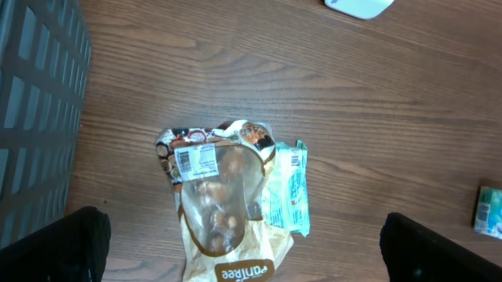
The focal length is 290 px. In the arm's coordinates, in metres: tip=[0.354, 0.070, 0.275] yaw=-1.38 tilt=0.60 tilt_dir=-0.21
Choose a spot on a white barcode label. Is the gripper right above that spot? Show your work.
White barcode label: pixel (195, 157)
Spot straight below the gripper: (185, 170)
Gap right in the image ≈ 0.010 m
Gap up in the image ≈ 0.014 m
Image right, in the arm's axes = (cos(yaw), sin(yaw)) = (cos(-1.38), sin(-1.38)) = (0.190, -0.982)
Image up, in the arm's axes = (-sin(yaw), cos(yaw)) = (0.982, 0.190)
Move = gap right × image right + gap up × image up = 0.010 × (0.190, -0.982) + 0.014 × (0.982, 0.190) = (0.016, -0.007) m
Target = tip + move = (0.354, 0.070) + (0.016, -0.007) = (0.370, 0.063) m
Distance to move = √(0.016² + (-0.007)²) = 0.017 m
Lined up (within 0.02 m)? 0.017 < 0.02, so yes
